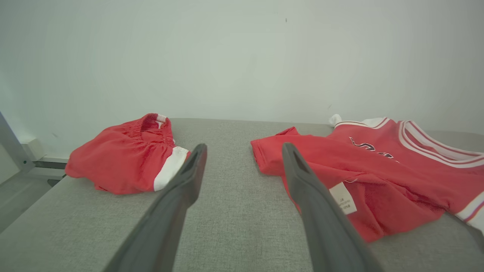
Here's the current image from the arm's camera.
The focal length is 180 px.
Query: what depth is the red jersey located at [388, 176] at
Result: 0.239 m
